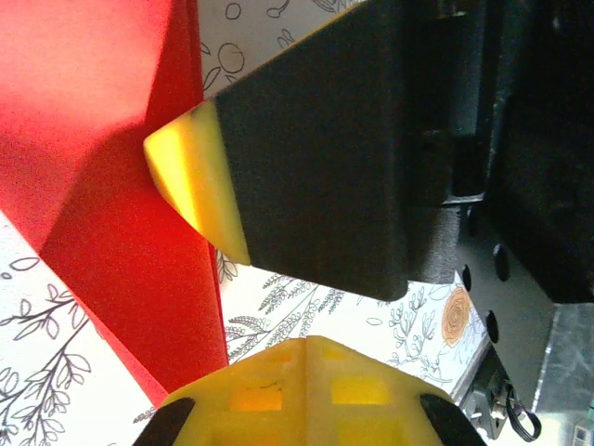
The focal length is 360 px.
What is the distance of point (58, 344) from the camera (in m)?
0.087

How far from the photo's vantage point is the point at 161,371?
4.16 inches

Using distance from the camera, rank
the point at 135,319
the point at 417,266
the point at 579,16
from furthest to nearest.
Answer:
the point at 135,319, the point at 417,266, the point at 579,16

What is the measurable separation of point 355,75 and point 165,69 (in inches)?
2.50

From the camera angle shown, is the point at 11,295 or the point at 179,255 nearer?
the point at 11,295

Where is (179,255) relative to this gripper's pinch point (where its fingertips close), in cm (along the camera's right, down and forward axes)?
(-3.7, -2.5, 1.2)

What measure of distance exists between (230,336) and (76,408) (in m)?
0.046

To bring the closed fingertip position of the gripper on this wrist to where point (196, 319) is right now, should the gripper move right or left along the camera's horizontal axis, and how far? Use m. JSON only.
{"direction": "left", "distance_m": 0.034}

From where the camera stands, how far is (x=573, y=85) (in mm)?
50

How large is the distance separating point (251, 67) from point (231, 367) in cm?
8.9

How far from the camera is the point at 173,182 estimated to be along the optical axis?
0.276ft

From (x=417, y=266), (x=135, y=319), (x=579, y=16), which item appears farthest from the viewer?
(x=135, y=319)

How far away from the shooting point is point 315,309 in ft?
0.481

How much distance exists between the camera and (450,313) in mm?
231

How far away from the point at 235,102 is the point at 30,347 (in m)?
0.075

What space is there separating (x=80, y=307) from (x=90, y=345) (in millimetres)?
11

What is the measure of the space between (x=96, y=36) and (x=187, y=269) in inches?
2.54

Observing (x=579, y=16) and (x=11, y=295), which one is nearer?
(x=579, y=16)

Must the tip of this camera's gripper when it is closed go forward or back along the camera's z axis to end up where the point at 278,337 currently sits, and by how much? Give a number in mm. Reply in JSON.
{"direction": "forward", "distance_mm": 42}

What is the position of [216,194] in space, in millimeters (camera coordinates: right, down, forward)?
(-17, -6, 72)

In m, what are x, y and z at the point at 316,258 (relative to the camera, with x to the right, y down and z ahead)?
(0.003, 0.007, 0.074)

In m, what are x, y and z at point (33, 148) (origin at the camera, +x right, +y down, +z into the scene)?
(-0.059, -0.017, 0.080)

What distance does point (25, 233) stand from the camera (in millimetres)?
80

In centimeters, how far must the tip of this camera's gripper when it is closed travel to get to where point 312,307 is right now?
5.2

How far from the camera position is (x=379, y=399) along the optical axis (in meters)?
0.069

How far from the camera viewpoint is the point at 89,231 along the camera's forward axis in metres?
0.089

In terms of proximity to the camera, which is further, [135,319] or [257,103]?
[135,319]
